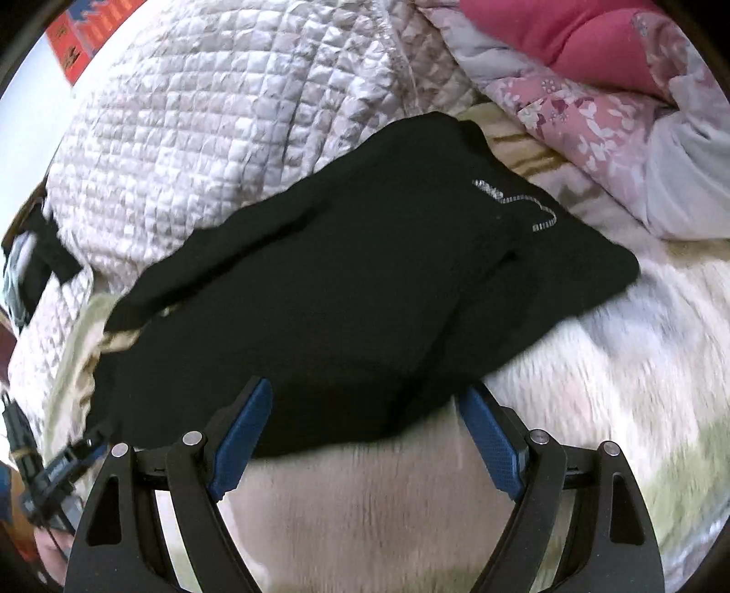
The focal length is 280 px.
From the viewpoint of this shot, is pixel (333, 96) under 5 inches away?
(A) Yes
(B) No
(B)

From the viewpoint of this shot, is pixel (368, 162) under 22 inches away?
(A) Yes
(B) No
(A)

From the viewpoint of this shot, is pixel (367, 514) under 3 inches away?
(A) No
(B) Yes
(A)

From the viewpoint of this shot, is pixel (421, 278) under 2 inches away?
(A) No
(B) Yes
(A)

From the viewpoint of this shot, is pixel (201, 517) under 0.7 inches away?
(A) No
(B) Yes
(A)

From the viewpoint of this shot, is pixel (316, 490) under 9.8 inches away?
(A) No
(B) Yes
(B)

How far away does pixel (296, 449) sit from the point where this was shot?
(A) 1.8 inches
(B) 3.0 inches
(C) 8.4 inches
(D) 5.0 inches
(D)

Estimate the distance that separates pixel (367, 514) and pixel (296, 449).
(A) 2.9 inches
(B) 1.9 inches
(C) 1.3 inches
(B)

